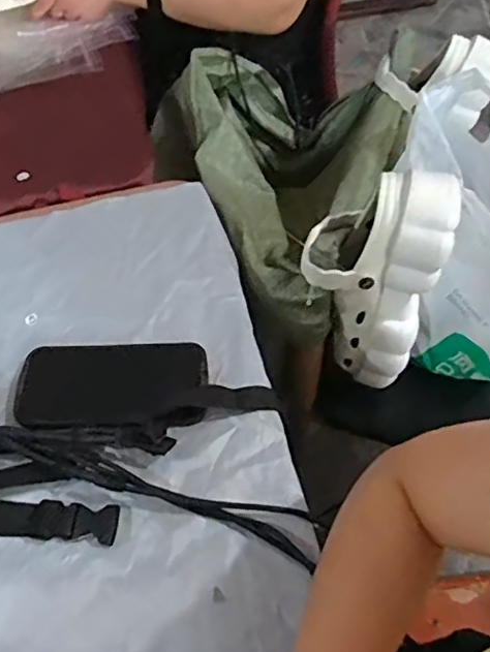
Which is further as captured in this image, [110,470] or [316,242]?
[316,242]

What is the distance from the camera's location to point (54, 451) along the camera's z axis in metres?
0.49

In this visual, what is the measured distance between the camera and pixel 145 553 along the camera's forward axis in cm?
46.4

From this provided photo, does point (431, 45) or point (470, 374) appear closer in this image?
point (470, 374)

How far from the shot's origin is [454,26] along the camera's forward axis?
1990 millimetres

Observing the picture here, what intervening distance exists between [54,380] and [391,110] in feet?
1.77

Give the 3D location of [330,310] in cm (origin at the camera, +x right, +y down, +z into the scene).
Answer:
(9.1, -1.7, 66.4)

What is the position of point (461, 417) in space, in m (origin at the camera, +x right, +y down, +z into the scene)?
(0.273, 0.116, 0.789)

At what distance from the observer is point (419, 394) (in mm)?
800

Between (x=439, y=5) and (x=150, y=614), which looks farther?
(x=439, y=5)

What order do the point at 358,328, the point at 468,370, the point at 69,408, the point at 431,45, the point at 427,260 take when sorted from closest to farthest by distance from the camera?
the point at 69,408, the point at 427,260, the point at 358,328, the point at 468,370, the point at 431,45

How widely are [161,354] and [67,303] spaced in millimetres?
120

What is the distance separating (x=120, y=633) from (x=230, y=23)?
2.581 feet

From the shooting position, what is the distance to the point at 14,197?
27.60 inches

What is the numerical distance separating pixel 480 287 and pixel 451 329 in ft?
0.23

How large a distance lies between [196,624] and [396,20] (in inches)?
75.88

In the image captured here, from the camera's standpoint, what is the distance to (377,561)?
0.36m

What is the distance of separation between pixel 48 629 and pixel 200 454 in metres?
0.17

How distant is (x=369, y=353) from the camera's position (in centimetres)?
68.5

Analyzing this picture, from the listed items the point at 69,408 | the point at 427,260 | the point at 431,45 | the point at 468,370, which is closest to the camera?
the point at 69,408

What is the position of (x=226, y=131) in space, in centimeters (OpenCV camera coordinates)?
(-2.4, -25.1, 78.6)

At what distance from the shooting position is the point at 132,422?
51.1 cm

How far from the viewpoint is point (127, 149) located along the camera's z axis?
75.1 centimetres
